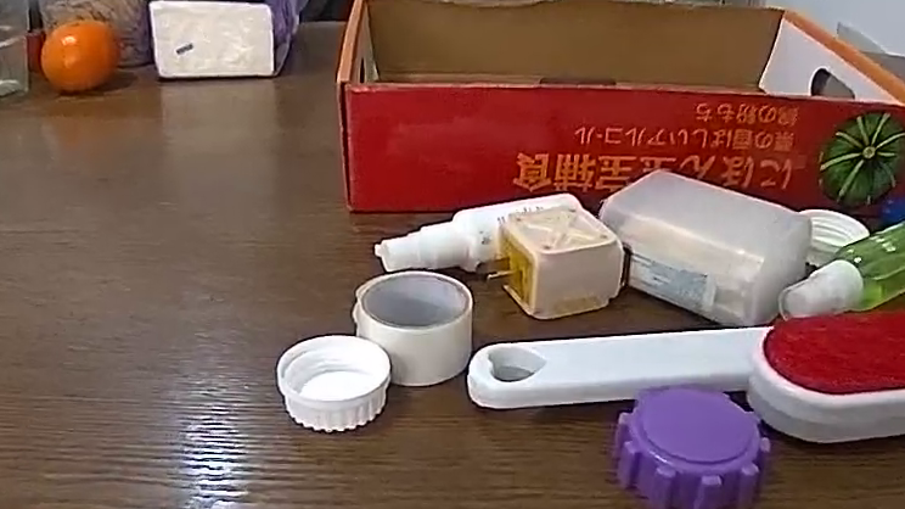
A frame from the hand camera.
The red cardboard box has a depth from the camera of 439 millimeters.
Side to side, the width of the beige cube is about 50 millimeters.
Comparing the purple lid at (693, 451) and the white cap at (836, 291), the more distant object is the white cap.
